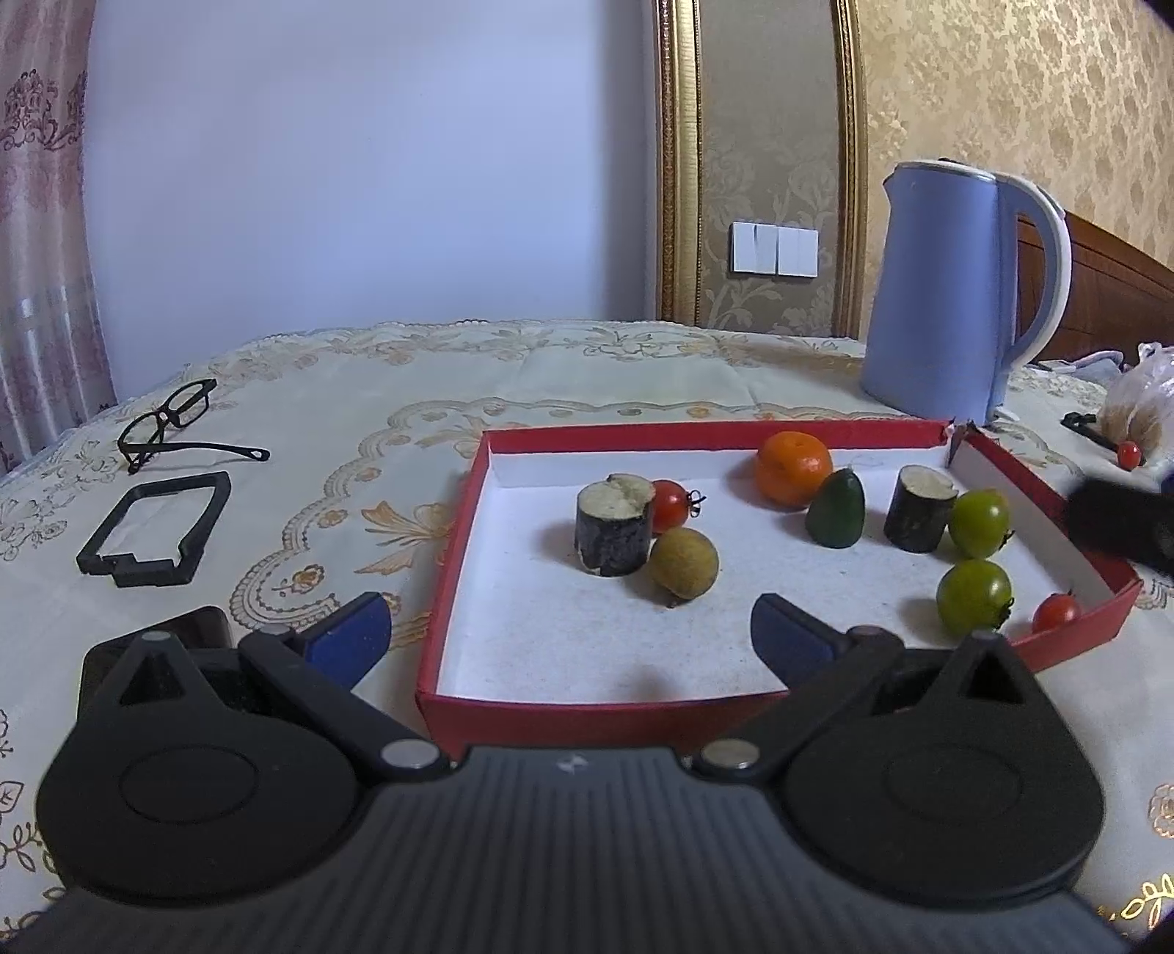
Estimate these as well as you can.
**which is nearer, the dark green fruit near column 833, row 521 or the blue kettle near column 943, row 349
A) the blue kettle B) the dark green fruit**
B

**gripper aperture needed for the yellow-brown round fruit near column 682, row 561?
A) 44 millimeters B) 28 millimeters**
B

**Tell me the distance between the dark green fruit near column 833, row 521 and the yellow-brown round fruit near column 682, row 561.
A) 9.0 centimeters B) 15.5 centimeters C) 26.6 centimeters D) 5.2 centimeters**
A

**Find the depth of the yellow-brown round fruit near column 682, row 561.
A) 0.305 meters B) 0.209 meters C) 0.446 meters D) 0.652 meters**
B

